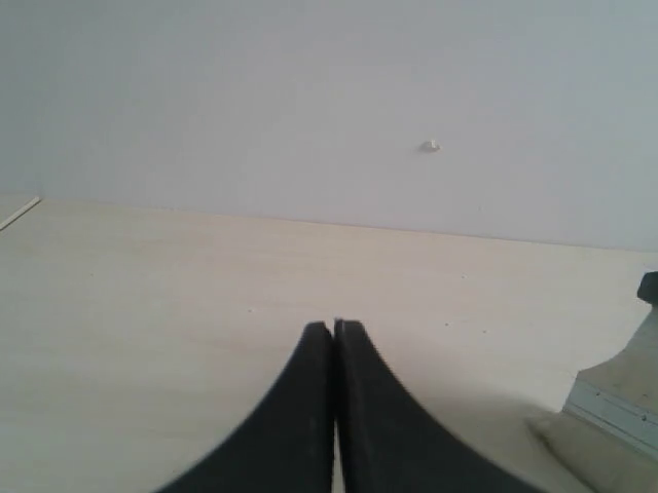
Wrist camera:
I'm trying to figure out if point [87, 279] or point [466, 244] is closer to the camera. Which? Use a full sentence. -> Point [87, 279] and point [466, 244] differ in depth, and the closer of them is point [87, 279].
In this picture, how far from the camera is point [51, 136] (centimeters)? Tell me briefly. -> The camera sees point [51, 136] at a depth of 68.5 centimetres.
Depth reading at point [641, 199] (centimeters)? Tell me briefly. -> The camera is separated from point [641, 199] by 70.9 centimetres.
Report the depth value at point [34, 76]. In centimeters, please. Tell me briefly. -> Point [34, 76] appears at a camera distance of 64.8 centimetres.
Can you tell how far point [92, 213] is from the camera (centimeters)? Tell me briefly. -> The photo places point [92, 213] at a depth of 70.4 centimetres.
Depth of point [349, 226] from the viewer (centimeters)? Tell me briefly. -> By my estimate, point [349, 226] is 73.8 centimetres from the camera.
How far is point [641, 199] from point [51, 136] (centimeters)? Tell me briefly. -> distance from point [641, 199] to point [51, 136] is roughly 80.9 centimetres
